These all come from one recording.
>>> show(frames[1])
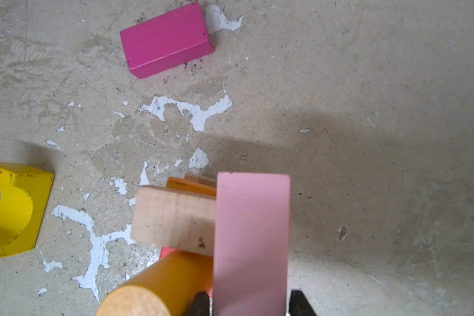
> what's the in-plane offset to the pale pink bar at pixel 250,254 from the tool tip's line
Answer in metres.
right by 0.00 metres, up by 0.02 metres
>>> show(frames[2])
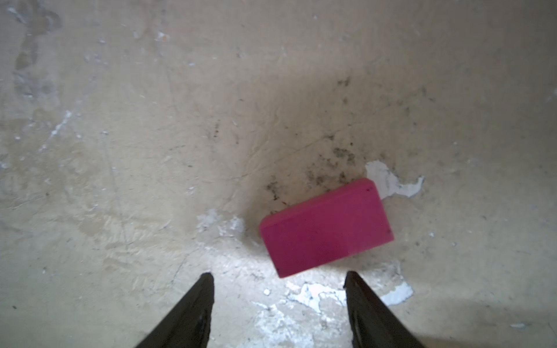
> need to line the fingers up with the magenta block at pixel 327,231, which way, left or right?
right
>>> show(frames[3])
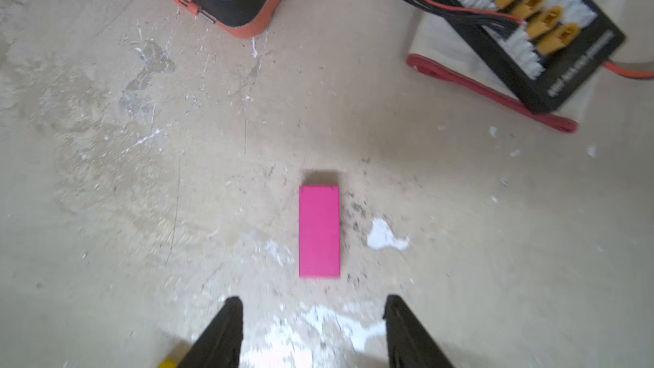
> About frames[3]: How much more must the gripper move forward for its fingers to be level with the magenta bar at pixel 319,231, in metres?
0.09 metres
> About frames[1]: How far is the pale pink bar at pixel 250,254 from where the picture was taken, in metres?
0.09 metres
